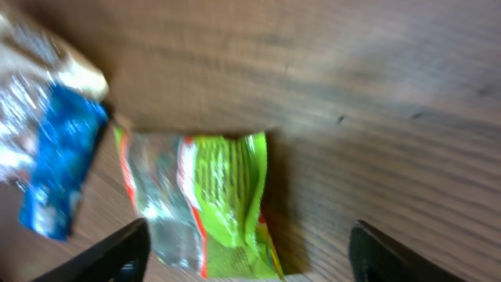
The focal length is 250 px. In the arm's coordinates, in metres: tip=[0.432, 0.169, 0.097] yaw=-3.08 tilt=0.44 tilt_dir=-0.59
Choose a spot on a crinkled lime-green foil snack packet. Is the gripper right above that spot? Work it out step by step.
Crinkled lime-green foil snack packet: pixel (196, 175)
Going straight down, the gripper lands at: (299, 164)
Error right in the image ~ -0.065 m
Error up in the image ~ -0.005 m
Image right, in the arm's axes = (cos(yaw), sin(yaw)) = (cos(-3.08), sin(-3.08)) = (-0.998, -0.062)
Image up, in the arm's axes = (-sin(yaw), cos(yaw)) = (0.062, -0.998)
Move = error right * image right + error up * image up = -0.065 * (-0.998, -0.062) + (-0.005) * (0.062, -0.998) = (0.065, 0.009) m
Goal = tip + move = (0.432, 0.169) + (0.065, 0.009) = (0.497, 0.178) m
Distance to move = sqrt(0.065**2 + 0.009**2) = 0.066 m
Lined up (within 0.02 m)? 0.066 >= 0.02, so no
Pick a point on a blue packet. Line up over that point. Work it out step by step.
Blue packet: pixel (75, 117)
Going straight down, the gripper lands at: (299, 164)
Error right in the image ~ -0.209 m
Error up in the image ~ 0.030 m
Image right, in the arm's axes = (cos(yaw), sin(yaw)) = (cos(-3.08), sin(-3.08)) = (-0.998, -0.062)
Image up, in the arm's axes = (-sin(yaw), cos(yaw)) = (0.062, -0.998)
Move = error right * image right + error up * image up = -0.209 * (-0.998, -0.062) + 0.030 * (0.062, -0.998) = (0.210, -0.017) m
Goal = tip + move = (0.432, 0.169) + (0.210, -0.017) = (0.642, 0.152) m
Distance to move = sqrt(0.210**2 + (-0.017)**2) = 0.211 m
Lined up to begin with (within 0.02 m)? 0.211 >= 0.02, so no
